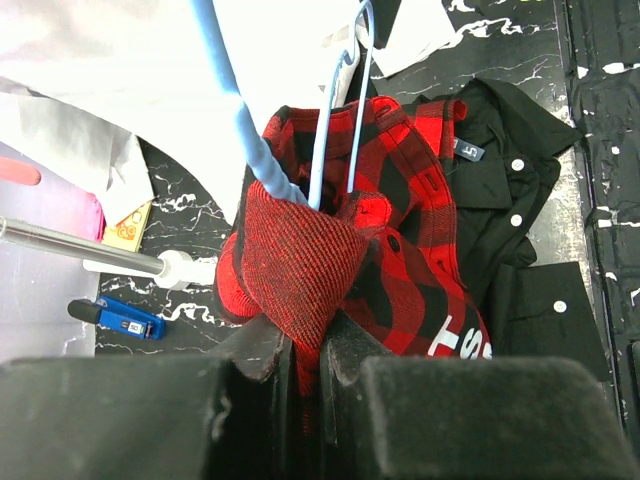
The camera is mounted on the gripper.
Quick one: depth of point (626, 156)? Approximately 39.3 centimeters.
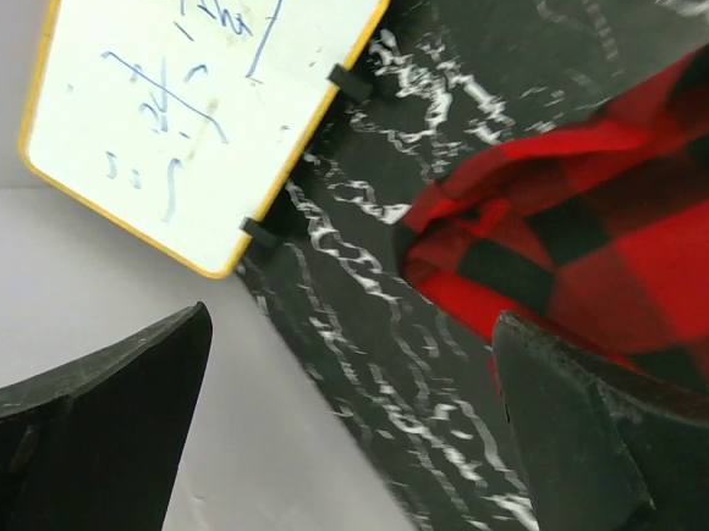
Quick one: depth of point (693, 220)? Approximately 13.9 centimeters.
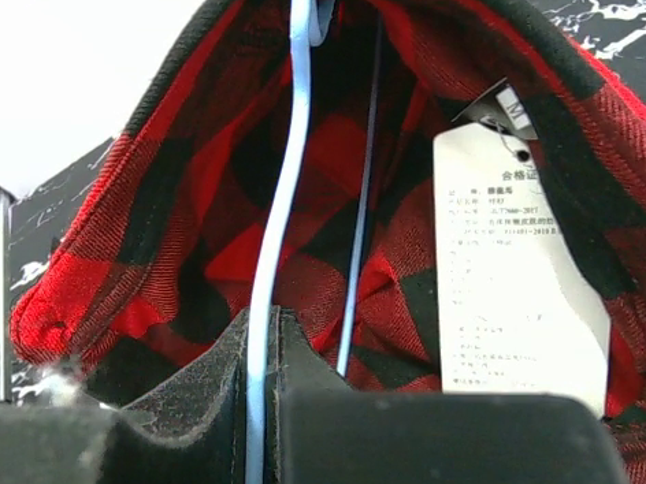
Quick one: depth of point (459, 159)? Approximately 15.9 centimeters.
